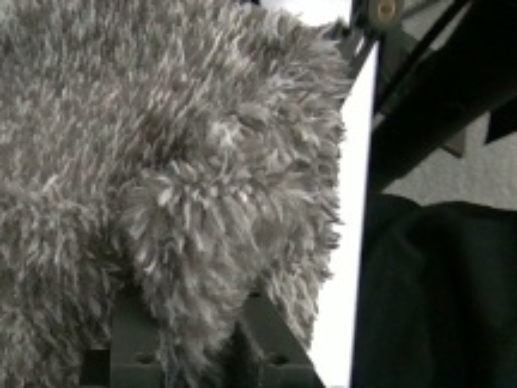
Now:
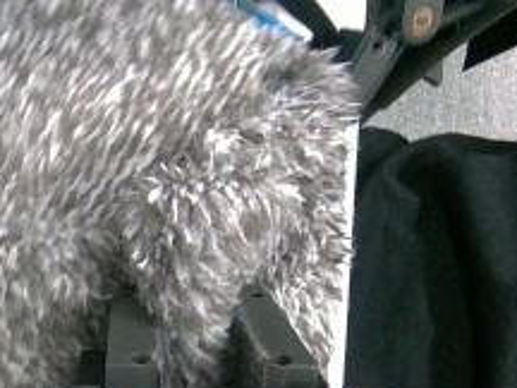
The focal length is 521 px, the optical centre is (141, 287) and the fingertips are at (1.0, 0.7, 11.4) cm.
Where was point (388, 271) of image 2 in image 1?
[396, 317]
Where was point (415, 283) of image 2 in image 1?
[419, 328]
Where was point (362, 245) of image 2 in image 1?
[373, 293]
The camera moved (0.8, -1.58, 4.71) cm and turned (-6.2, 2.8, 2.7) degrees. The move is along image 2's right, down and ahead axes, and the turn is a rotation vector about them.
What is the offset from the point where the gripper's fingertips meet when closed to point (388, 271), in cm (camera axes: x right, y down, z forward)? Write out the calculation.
Match in image 1: (396, 317)
Lens distortion: small
Without the rotation = (396, 317) rotated by (6.2, -2.8, -2.7) degrees = (365, 249)
Parallax in x = 365 - 388 = -23 px
Pixels from centre = 365 - 141 = 224 px
Depth = (focal length × move right - pixels from centre × move ahead) / parallax = (521 × 0.8 - 224 × 4.71) / (-23) = (416.8 - 1055.04) / (-23) = -638.24 / (-23) = 27.7 cm
Right of the camera = (x - centre x) × depth / focal length = (388 - 141) × 27.7 / 521 = 13.1 cm
Down from the camera = (y - centre y) × depth / focal length = (271 - 287) × 27.7 / 521 = -0.9 cm
From the fingertips = (right, down, depth) - fingertips = (13.1, -0.9, 27.7) - (1.0, 0.7, 11.4) = (12.1, -1.6, 16.3) cm
Between the fingers? no
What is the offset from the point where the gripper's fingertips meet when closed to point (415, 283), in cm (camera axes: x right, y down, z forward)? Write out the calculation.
Match in image 1: (419, 328)
Lens distortion: small
Without the rotation = (419, 328) rotated by (6.2, -2.8, -2.7) degrees = (387, 259)
Parallax in x = 387 - 415 = -28 px
Pixels from centre = 387 - 141 = 246 px
Depth = (focal length × move right - pixels from centre × move ahead) / parallax = (521 × 0.8 - 246 × 4.71) / (-28) = (416.8 - 1158.66) / (-28) = -741.86 / (-28) = 26.5 cm
Right of the camera = (x - centre x) × depth / focal length = (415 - 141) × 26.5 / 521 = 13.9 cm
Down from the camera = (y - centre y) × depth / focal length = (283 - 287) × 26.5 / 521 = -0.2 cm
From the fingertips = (right, down, depth) - fingertips = (13.9, -0.2, 26.5) - (1.0, 0.7, 11.4) = (12.9, -0.9, 15.1) cm
Between the fingers? no
